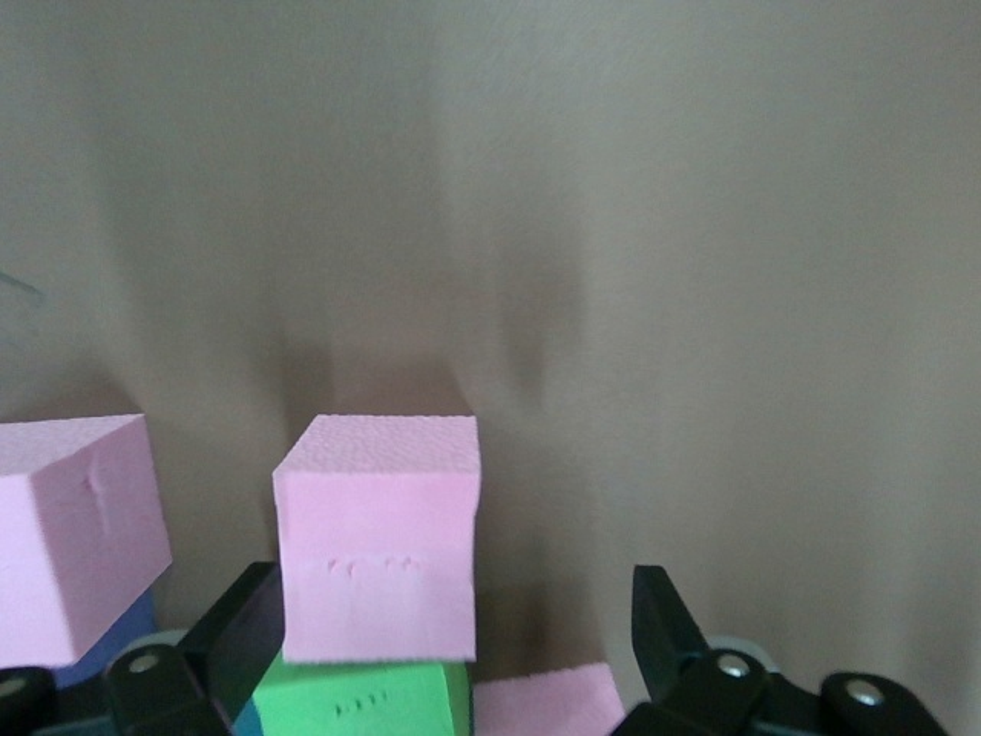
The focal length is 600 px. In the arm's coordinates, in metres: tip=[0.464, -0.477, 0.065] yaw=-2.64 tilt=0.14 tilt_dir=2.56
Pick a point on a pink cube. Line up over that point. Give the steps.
Pink cube: at (376, 554)
Spot straight below the gripper: (458, 589)
Gap right in the image ≈ -0.022 m
Gap up in the image ≈ 0.011 m
Image right, in the arm's axes = (cos(yaw), sin(yaw)) = (cos(-2.64), sin(-2.64)) = (-0.877, -0.481)
Image up, in the arm's axes = (-sin(yaw), cos(yaw)) = (0.481, -0.877)
Move = gap right × image right + gap up × image up = -0.022 × (-0.877, -0.481) + 0.011 × (0.481, -0.877) = (0.025, 0.001) m
New position = tip + move = (0.464, -0.477) + (0.025, 0.001) = (0.489, -0.476) m
Length of the move = √(0.025² + 0.001²) = 0.025 m
Lined up before the move (within 0.02 m)? 0.025 ≥ 0.02, so no
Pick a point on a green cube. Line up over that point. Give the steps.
Green cube: at (360, 704)
Spot straight below the gripper: (458, 589)
Gap right in the image ≈ -0.029 m
Gap up in the image ≈ -0.034 m
Image right, in the arm's axes = (cos(yaw), sin(yaw)) = (cos(-2.64), sin(-2.64)) = (-0.877, -0.481)
Image up, in the arm's axes = (-sin(yaw), cos(yaw)) = (0.481, -0.877)
Move = gap right × image right + gap up × image up = -0.029 × (-0.877, -0.481) + (-0.034) × (0.481, -0.877) = (0.009, 0.044) m
New position = tip + move = (0.464, -0.477) + (0.009, 0.044) = (0.473, -0.433) m
Length of the move = √(0.009² + 0.044²) = 0.045 m
Lined up before the move (within 0.02 m)? 0.045 ≥ 0.02, so no
